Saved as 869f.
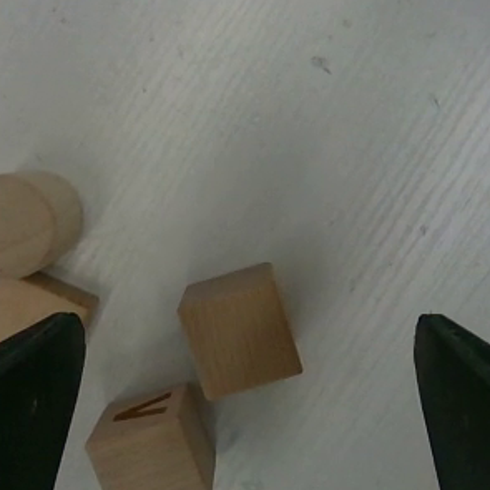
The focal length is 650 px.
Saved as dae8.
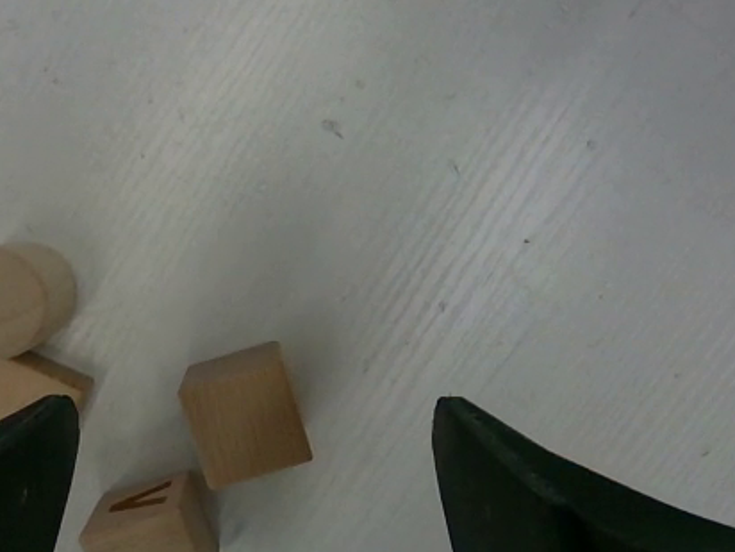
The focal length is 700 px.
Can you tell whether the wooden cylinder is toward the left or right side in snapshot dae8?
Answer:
left
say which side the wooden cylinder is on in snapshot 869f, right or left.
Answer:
left
